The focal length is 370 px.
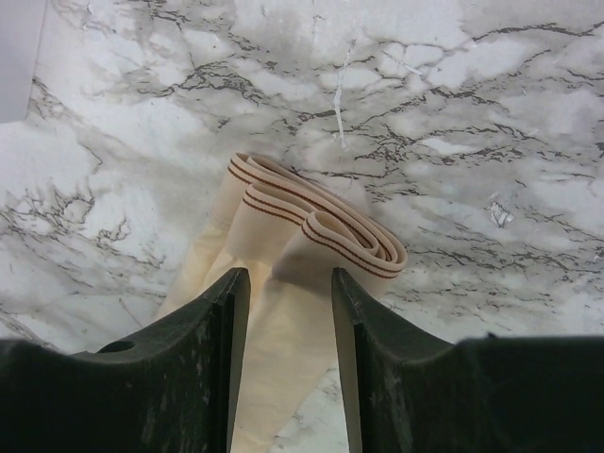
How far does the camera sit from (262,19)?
6.07 inches

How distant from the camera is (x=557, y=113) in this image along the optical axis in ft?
0.45

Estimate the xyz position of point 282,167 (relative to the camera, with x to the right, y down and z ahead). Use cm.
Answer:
(-1.1, -3.0, 17.8)

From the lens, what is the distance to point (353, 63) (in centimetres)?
15.1

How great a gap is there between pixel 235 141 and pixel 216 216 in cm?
3.8

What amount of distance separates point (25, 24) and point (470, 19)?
0.699 ft

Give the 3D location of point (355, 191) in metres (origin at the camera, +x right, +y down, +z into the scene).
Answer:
(0.023, -0.018, 0.172)

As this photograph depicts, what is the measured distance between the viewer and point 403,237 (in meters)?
0.17

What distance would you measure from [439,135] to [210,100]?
0.345 ft

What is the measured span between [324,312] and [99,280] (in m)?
0.17

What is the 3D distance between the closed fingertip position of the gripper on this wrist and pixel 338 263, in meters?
0.02

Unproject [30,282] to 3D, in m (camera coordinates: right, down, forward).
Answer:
(-0.206, 0.040, 0.274)

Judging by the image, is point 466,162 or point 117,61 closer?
point 466,162

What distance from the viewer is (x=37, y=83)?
20.1 cm

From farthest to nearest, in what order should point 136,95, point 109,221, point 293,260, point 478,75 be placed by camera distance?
1. point 109,221
2. point 136,95
3. point 293,260
4. point 478,75

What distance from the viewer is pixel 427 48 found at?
0.462 feet

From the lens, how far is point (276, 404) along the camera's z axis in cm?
22.8

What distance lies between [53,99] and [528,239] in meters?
0.25

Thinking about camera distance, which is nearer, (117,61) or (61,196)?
(117,61)

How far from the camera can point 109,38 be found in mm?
178

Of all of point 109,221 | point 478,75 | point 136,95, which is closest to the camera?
point 478,75

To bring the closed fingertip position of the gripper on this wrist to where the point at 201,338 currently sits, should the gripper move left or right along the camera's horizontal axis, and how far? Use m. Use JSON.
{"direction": "left", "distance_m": 0.017}

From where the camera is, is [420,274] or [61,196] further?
[61,196]

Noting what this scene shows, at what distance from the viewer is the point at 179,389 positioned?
0.07m

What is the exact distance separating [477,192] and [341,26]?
0.09m

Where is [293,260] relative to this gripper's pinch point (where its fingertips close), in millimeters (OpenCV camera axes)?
(1, -6, 15)

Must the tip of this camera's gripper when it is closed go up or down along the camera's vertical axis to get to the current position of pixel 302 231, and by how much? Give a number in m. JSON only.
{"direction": "up", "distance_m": 0.018}
